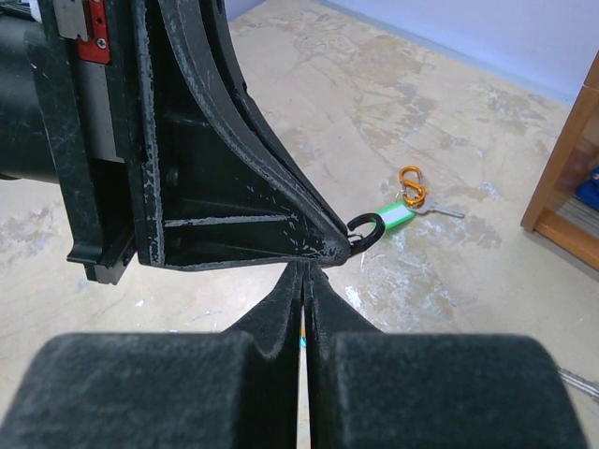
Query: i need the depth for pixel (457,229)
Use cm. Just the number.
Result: 33.8
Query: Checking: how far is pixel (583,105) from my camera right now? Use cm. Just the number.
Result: 20.5
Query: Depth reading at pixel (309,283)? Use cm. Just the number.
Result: 11.3
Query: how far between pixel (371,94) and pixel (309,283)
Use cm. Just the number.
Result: 41.0
